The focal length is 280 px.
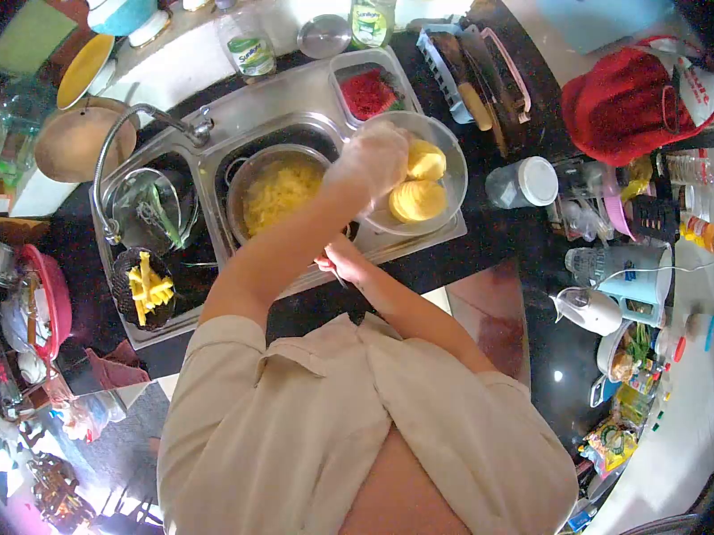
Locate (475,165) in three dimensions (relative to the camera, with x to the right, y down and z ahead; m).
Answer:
(0.264, -0.228, 0.541)

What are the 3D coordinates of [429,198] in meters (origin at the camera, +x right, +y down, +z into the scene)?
(0.111, -0.107, 0.404)

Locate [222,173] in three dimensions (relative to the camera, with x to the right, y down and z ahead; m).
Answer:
(-0.303, -0.214, 0.543)

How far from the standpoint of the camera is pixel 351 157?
0.35 m

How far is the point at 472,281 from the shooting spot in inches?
46.07

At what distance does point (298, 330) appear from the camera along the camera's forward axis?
510 mm

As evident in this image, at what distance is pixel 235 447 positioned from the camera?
14.9 cm

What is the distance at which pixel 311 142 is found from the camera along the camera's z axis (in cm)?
54.5

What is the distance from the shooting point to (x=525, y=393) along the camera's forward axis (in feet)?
0.88

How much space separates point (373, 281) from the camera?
476mm

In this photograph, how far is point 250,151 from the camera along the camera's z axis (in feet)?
1.75

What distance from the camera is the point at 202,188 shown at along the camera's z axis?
0.52m
